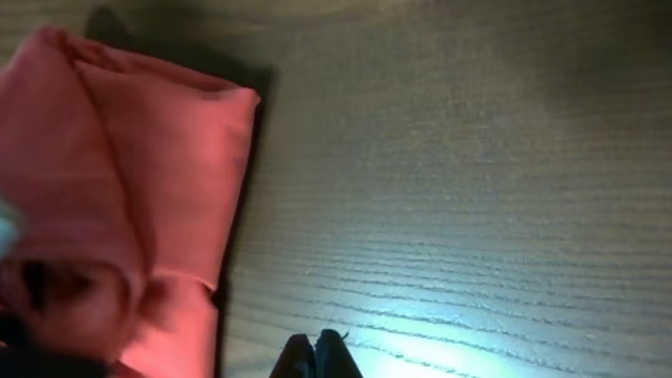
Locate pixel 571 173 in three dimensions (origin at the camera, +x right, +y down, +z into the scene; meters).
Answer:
(0.098, -0.006, 0.198)

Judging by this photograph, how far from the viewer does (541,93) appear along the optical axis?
201 millimetres

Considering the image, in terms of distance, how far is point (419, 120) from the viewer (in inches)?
8.71

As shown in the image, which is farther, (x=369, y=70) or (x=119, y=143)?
(x=119, y=143)

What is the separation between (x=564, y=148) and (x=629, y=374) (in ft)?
0.316

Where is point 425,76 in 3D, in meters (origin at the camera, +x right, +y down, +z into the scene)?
(0.041, -0.052, 0.219)

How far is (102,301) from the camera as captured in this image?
230 millimetres

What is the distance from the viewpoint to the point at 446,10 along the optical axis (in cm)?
21.4

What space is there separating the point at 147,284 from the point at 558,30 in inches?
9.22

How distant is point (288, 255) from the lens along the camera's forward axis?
0.828 feet

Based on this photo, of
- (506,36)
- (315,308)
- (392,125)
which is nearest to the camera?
(506,36)

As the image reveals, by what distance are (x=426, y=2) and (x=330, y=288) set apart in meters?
0.147

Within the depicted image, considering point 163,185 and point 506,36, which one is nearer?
point 506,36

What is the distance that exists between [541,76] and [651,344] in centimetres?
11.7

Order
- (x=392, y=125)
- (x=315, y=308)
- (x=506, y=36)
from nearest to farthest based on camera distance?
(x=506, y=36)
(x=392, y=125)
(x=315, y=308)

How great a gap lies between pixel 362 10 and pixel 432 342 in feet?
0.540

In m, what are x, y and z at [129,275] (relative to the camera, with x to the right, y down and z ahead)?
(-0.109, 0.045, 0.237)

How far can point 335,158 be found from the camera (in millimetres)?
238

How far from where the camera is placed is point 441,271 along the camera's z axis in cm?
22.1

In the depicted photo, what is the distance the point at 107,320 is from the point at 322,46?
0.585ft

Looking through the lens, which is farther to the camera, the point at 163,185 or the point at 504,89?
the point at 163,185

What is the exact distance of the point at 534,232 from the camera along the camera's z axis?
0.670 feet

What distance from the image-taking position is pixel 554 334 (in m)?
0.203
